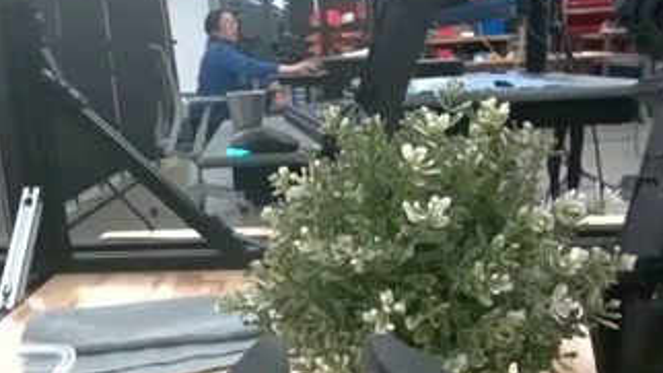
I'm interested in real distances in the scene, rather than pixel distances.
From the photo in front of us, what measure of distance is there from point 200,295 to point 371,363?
0.602 metres

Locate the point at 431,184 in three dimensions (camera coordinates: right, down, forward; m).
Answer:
(0.043, 0.000, 0.301)

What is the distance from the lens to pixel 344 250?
0.299 meters

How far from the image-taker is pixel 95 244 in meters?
0.832

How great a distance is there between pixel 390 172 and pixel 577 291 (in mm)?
97

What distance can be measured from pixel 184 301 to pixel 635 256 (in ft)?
1.356

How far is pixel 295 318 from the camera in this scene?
1.033 feet

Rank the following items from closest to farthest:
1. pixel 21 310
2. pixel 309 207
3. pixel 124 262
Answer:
pixel 309 207 → pixel 21 310 → pixel 124 262

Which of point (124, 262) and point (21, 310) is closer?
point (21, 310)

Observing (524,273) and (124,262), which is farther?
(124,262)

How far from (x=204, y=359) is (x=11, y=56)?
419 mm

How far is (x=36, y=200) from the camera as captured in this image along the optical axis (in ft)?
2.436

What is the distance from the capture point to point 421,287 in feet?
0.969

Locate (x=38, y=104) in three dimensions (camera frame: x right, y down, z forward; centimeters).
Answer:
(-33.1, -9.3, 73.5)

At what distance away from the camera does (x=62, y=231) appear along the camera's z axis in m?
0.772

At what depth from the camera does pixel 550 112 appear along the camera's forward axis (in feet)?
3.930

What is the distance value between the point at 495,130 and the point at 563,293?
78 mm

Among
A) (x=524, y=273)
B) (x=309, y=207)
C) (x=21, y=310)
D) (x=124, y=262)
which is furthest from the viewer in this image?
(x=124, y=262)

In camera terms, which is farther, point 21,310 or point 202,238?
point 202,238

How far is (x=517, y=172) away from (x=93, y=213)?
2.246 ft

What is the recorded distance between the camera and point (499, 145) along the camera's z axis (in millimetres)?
313

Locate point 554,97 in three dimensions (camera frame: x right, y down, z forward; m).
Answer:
(0.370, -0.145, 1.186)

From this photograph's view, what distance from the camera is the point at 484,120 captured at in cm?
31.7
